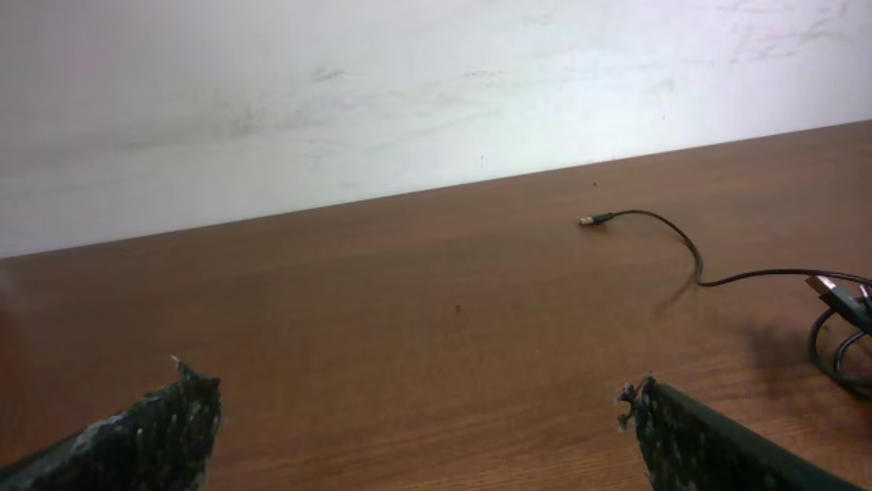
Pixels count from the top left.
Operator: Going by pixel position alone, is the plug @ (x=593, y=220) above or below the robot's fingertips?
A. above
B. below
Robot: A
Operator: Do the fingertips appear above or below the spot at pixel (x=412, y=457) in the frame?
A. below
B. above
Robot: B
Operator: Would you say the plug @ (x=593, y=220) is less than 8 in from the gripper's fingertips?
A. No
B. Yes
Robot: A
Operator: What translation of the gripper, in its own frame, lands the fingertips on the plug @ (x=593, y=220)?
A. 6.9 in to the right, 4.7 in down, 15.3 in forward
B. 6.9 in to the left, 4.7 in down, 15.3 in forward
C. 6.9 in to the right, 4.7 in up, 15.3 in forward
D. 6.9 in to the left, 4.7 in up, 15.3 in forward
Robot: A
